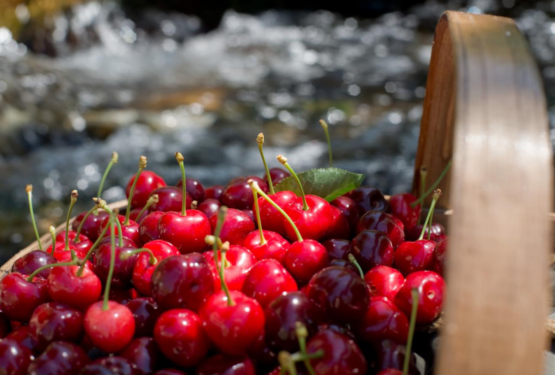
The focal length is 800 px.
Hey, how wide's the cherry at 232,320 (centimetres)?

Probably around 2.4 centimetres.

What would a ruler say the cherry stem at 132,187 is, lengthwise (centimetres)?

Approximately 3.2 centimetres.

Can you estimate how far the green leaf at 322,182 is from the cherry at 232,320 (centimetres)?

It's about 11.2 centimetres.

